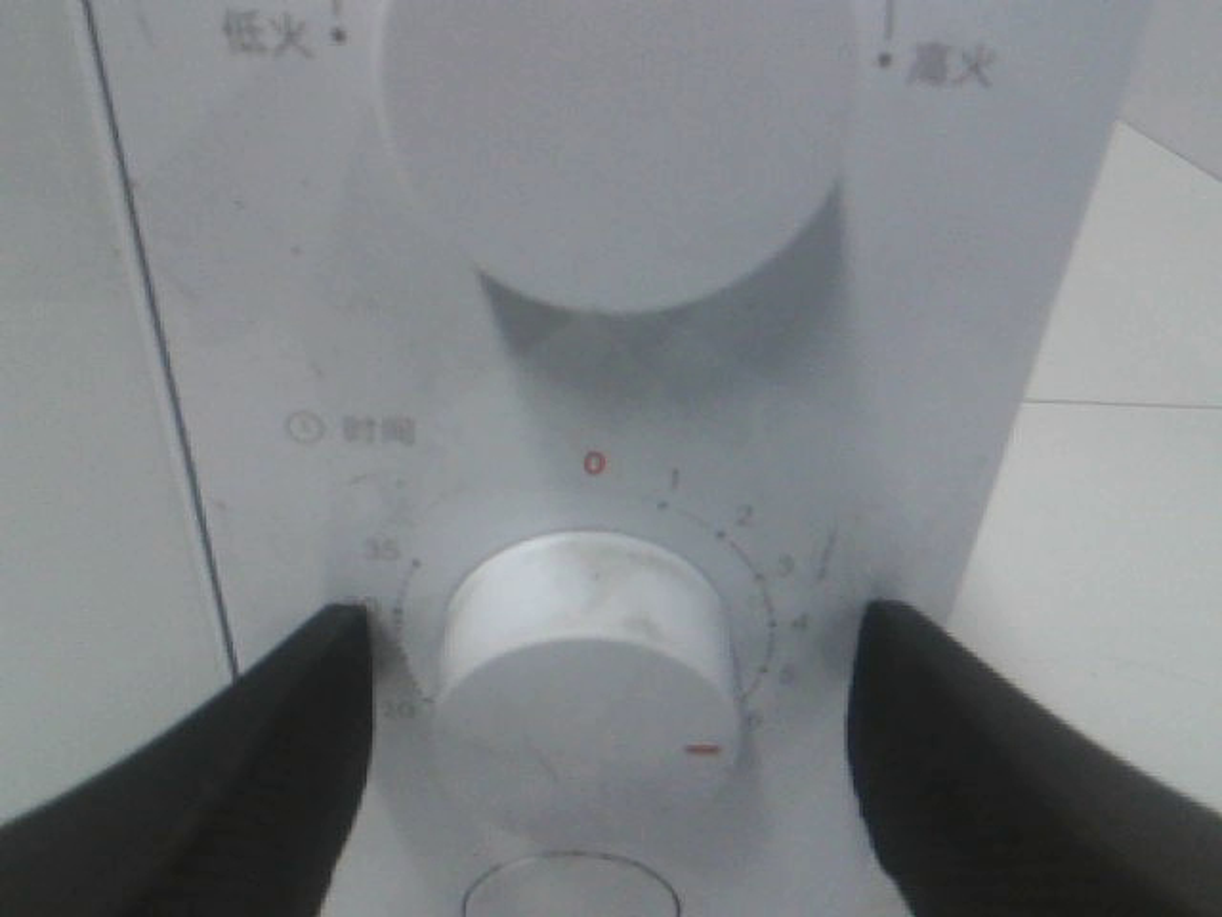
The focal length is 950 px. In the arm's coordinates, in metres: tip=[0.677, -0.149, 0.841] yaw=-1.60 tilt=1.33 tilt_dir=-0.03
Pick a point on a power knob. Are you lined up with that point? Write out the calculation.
Power knob: at (611, 151)
Going straight down, the gripper lands at: (613, 668)
Gap right in the image ≈ -0.002 m
Gap up in the image ≈ -0.004 m
Image right, in the arm's axes = (cos(yaw), sin(yaw)) = (cos(-1.60), sin(-1.60)) = (-0.029, -1.000)
Image up, in the arm's axes = (-sin(yaw), cos(yaw)) = (1.000, -0.029)
Move = gap right × image right + gap up × image up = -0.002 × (-0.029, -1.000) + (-0.004) × (1.000, -0.029) = (-0.004, 0.002) m
Goal = tip + move = (0.677, -0.149) + (-0.004, 0.002) = (0.673, -0.147) m
Distance to move = √((-0.004)² + 0.002²) = 0.004 m
Lined up (within 0.02 m)? 0.004 < 0.02, so yes
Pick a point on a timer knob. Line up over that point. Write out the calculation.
Timer knob: at (587, 658)
Going straight down, the gripper lands at: (613, 668)
Gap right in the image ≈ -0.004 m
Gap up in the image ≈ -0.010 m
Image right, in the arm's axes = (cos(yaw), sin(yaw)) = (cos(-1.60), sin(-1.60)) = (-0.029, -1.000)
Image up, in the arm's axes = (-sin(yaw), cos(yaw)) = (1.000, -0.029)
Move = gap right × image right + gap up × image up = -0.004 × (-0.029, -1.000) + (-0.010) × (1.000, -0.029) = (-0.010, 0.004) m
Goal = tip + move = (0.677, -0.149) + (-0.010, 0.004) = (0.667, -0.145) m
Distance to move = √((-0.010)² + 0.004²) = 0.011 m
Lined up before moving (within 0.02 m)? 0.011 < 0.02, so yes
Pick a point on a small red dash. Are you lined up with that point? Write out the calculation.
Small red dash: at (701, 749)
Going straight down, the gripper lands at: (613, 668)
Gap right in the image ≈ 0.010 m
Gap up in the image ≈ -0.011 m
Image right, in the arm's axes = (cos(yaw), sin(yaw)) = (cos(-1.60), sin(-1.60)) = (-0.029, -1.000)
Image up, in the arm's axes = (-sin(yaw), cos(yaw)) = (1.000, -0.029)
Move = gap right × image right + gap up × image up = 0.010 × (-0.029, -1.000) + (-0.011) × (1.000, -0.029) = (-0.011, -0.010) m
Goal = tip + move = (0.677, -0.149) + (-0.011, -0.010) = (0.666, -0.159) m
Distance to move = √((-0.011)² + (-0.010)²) = 0.015 m
Lined up (within 0.02 m)? 0.015 < 0.02, so yes
